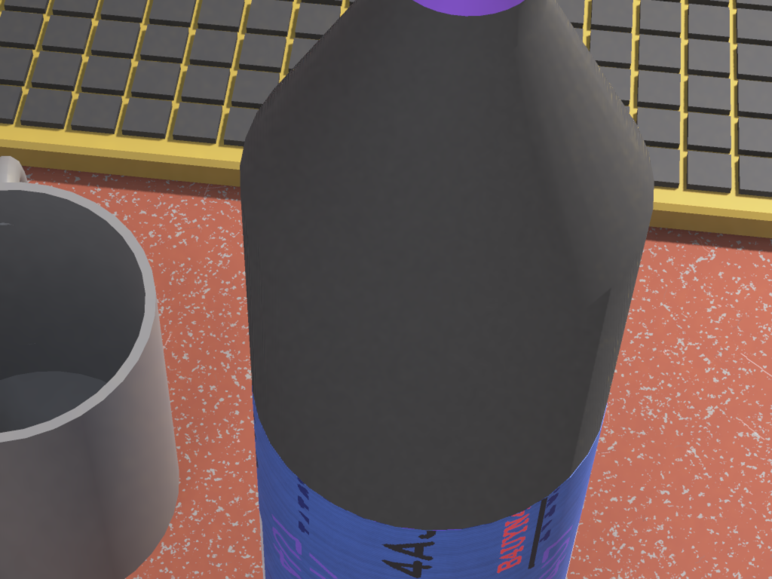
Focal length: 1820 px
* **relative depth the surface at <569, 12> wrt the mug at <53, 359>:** 9.4 centimetres
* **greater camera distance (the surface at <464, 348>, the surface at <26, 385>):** the surface at <26, 385>
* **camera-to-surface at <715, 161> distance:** 67.1 centimetres
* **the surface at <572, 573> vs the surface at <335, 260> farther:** the surface at <572, 573>
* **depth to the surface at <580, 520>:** 60.2 centimetres
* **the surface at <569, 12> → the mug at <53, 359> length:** 24.6 centimetres
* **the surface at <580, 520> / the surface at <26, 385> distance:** 19.3 centimetres
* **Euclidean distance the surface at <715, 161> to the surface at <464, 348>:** 33.2 centimetres
